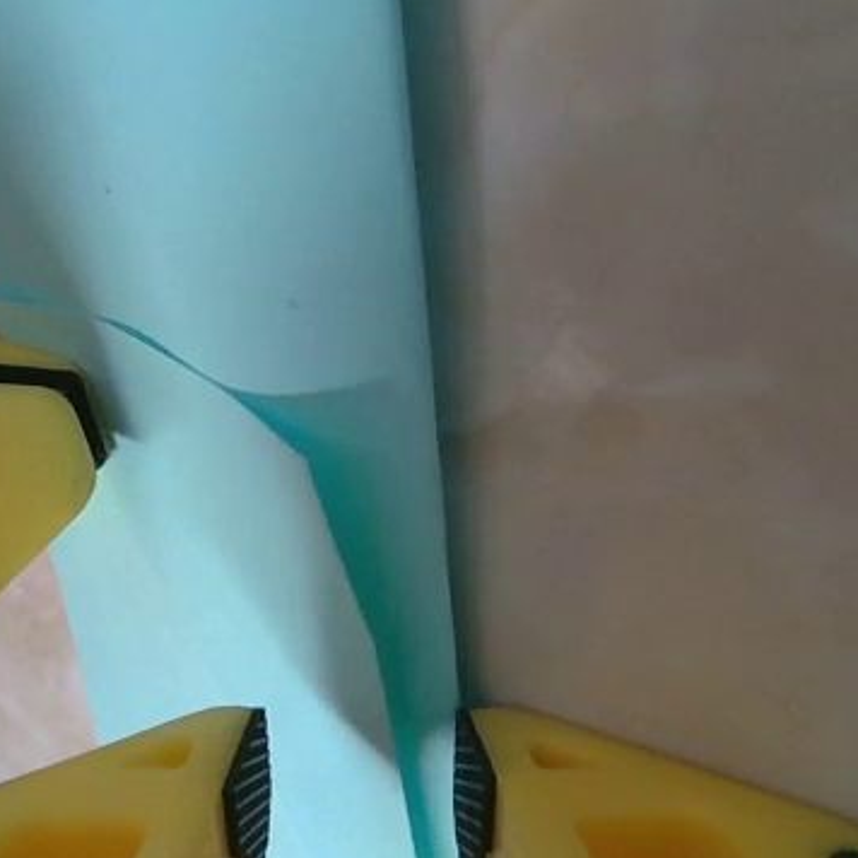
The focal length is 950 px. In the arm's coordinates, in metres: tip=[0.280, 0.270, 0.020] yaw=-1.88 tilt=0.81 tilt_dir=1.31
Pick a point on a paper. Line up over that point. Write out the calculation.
Paper: at (160, 3)
Spot straight below the gripper: (409, 716)
Error right in the image ≈ -0.033 m
Error up in the image ≈ 0.066 m
Image right, in the arm's axes = (cos(yaw), sin(yaw)) = (cos(-1.88), sin(-1.88)) = (-0.304, -0.953)
Image up, in the arm's axes = (-sin(yaw), cos(yaw)) = (0.953, -0.304)
Move = error right · image right + error up · image up = -0.033 · (-0.304, -0.953) + 0.066 · (0.953, -0.304) = (0.073, 0.011) m
Goal = tip + move = (0.280, 0.270) + (0.073, 0.011) = (0.353, 0.281) m
Length of the move = √(0.073² + 0.011²) = 0.074 m
Lined up before the move (within 0.02 m)? 0.074 ≥ 0.02, so no
